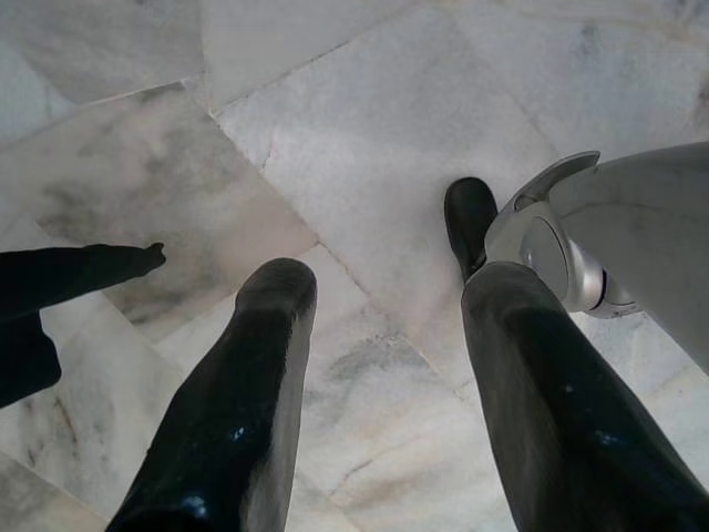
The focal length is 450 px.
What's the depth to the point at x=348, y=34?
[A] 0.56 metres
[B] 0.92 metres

[A]

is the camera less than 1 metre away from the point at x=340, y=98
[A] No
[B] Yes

[B]

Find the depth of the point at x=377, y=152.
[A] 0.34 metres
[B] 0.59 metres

[B]

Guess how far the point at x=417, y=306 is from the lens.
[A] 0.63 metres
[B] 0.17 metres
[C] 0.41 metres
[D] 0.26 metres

[A]

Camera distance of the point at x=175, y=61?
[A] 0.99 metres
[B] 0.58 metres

[B]

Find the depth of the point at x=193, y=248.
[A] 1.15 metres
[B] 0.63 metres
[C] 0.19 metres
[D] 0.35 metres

[B]

